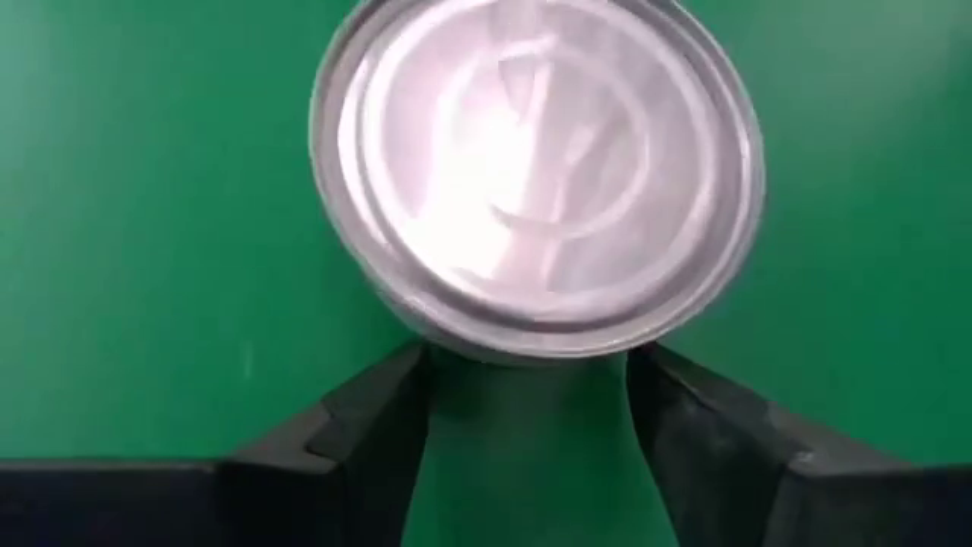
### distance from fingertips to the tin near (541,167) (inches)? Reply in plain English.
The distance separating the tin near (541,167) from the fingertips is 1.9 inches.

